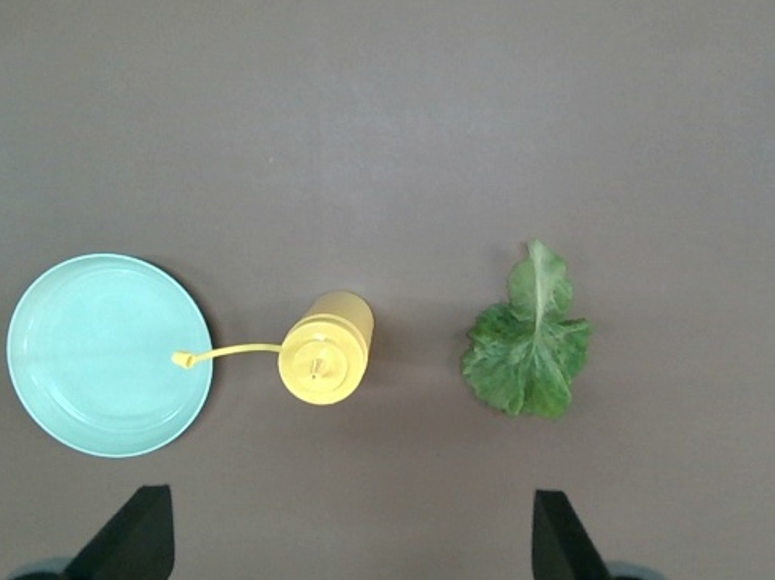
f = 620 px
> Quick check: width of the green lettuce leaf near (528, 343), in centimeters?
~10.6 centimeters
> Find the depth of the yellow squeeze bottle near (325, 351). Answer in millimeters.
~427 millimeters
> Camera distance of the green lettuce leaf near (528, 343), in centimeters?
~58.4 centimeters
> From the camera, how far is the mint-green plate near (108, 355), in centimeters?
~60.0 centimeters
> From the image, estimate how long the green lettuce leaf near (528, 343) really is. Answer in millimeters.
~160 millimeters
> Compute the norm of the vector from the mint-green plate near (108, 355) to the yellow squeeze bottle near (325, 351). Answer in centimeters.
~29.3 centimeters
